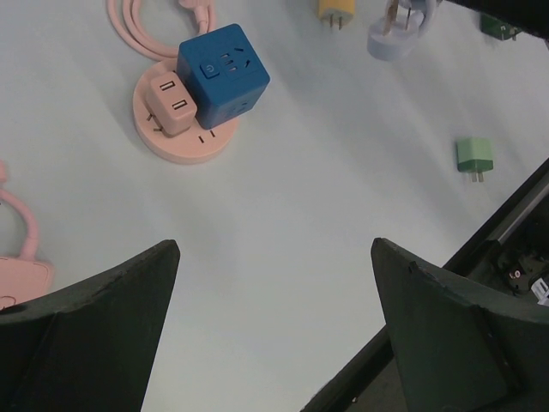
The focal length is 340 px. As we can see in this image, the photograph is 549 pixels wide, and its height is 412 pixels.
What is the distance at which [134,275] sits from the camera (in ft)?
0.345

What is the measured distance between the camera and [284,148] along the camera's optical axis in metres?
0.380

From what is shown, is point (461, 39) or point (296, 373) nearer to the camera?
point (296, 373)

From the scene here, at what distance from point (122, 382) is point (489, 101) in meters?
0.597

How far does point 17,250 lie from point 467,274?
51.8 cm

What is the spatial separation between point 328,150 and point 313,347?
225 mm

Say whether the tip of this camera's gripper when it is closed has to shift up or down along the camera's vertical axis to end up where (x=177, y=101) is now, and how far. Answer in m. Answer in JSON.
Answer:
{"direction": "up", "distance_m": 0.105}

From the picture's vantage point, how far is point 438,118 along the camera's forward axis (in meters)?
0.470

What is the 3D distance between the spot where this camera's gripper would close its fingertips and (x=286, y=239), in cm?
22.2

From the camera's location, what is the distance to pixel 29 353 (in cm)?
6.2

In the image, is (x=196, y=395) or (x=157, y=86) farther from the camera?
(x=196, y=395)

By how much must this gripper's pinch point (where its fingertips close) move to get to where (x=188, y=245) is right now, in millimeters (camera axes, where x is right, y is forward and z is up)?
(-87, 183, -19)

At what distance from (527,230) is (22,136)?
64.0 cm

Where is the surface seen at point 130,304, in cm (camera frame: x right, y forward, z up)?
(-4.5, 10.3, -3.0)

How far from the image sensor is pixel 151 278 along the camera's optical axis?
0.120 meters

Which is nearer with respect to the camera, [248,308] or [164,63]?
[164,63]

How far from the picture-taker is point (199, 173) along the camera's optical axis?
343 millimetres

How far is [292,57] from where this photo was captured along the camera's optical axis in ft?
1.301

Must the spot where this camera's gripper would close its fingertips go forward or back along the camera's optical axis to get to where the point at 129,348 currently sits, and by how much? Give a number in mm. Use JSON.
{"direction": "back", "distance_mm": 47}

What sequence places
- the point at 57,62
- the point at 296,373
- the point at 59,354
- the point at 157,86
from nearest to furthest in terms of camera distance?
the point at 59,354 < the point at 157,86 < the point at 57,62 < the point at 296,373

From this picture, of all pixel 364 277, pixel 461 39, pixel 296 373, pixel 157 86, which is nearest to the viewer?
pixel 157 86

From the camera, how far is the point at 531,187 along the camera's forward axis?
52.7 cm

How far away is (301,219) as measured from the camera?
0.378 metres

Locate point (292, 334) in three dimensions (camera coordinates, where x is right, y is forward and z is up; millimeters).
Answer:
(17, 362, -136)

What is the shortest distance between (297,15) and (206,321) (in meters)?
0.367

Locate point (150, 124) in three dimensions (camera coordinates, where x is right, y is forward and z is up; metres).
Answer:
(-0.116, 0.306, 0.078)
